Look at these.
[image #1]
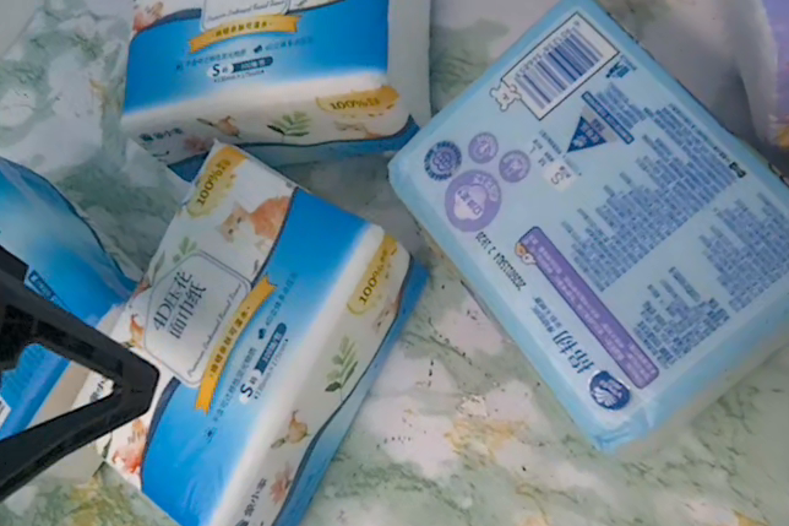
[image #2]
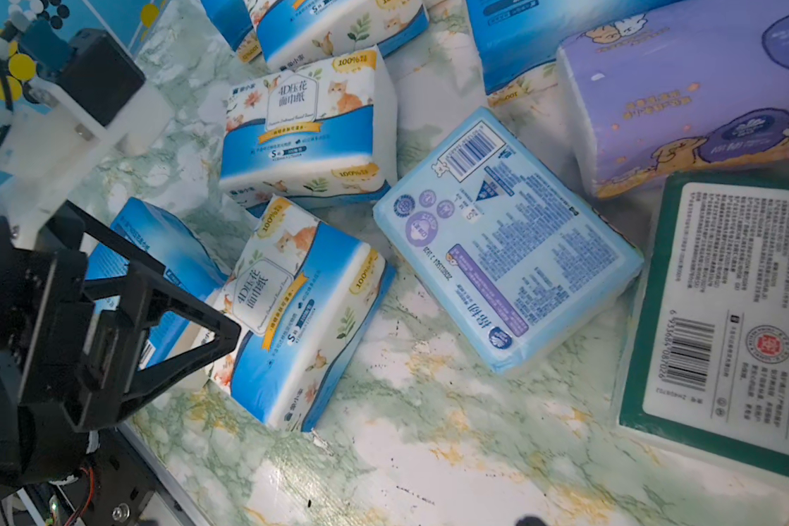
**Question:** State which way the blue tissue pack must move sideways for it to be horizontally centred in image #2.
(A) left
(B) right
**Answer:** A

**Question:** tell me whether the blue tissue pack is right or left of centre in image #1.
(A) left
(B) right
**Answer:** B

